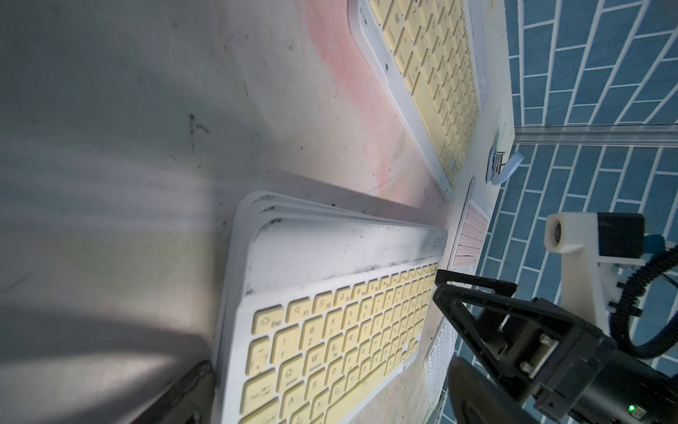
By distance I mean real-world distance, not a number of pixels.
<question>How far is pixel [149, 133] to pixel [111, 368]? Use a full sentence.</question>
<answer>The 3D distance between pixel [149, 133] and pixel [111, 368] comes to 2.7 in.</answer>
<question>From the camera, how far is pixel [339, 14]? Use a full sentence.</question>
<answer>Pixel [339, 14] has a depth from the camera of 4.2 in.</answer>
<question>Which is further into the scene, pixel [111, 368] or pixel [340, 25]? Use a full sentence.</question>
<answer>In terms of distance to the camera, between pixel [111, 368] and pixel [340, 25] the larger belongs to pixel [340, 25].</answer>
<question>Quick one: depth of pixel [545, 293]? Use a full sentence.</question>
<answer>The distance between the camera and pixel [545, 293] comes out to 23.5 in.</answer>
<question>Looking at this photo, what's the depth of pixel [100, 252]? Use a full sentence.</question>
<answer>From the lens, pixel [100, 252] is about 2.6 in away.</answer>
